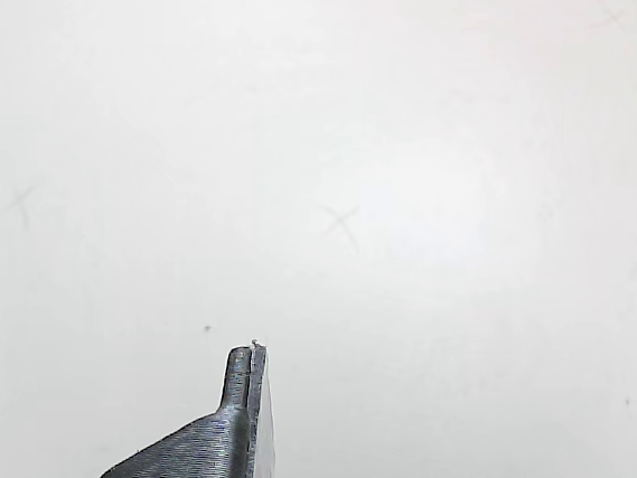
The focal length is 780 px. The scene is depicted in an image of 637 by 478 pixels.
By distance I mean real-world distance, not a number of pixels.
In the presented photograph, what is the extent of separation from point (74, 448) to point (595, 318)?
0.164 metres

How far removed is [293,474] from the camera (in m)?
0.206

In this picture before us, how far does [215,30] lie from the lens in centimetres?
26.3

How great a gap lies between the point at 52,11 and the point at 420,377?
188 mm

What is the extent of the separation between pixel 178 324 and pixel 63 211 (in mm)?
54

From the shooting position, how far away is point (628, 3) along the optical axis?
29.0 centimetres

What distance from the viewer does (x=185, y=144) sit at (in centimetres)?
24.5

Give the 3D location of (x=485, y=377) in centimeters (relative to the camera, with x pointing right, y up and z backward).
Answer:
(4.9, -4.1, -22.2)

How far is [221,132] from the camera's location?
0.813 ft

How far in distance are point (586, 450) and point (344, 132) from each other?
0.128 m

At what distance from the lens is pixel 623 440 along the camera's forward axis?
0.702 ft

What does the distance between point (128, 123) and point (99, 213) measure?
0.109 ft

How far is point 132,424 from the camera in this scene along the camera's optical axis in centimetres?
20.9

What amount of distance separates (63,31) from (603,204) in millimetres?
202

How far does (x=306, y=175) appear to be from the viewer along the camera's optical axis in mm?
244

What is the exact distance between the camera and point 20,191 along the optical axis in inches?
9.25

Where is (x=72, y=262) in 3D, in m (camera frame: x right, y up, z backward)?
(-0.076, -0.007, -0.227)

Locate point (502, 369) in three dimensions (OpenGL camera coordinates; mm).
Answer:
(55, -39, -223)
